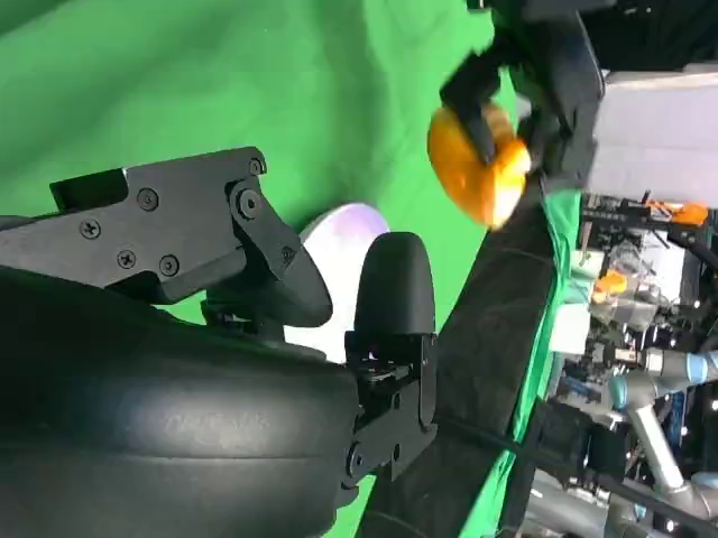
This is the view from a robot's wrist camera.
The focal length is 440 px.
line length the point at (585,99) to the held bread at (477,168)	0.069 m
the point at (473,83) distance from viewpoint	0.246 m
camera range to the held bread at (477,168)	0.260 m
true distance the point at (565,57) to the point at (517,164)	0.060 m
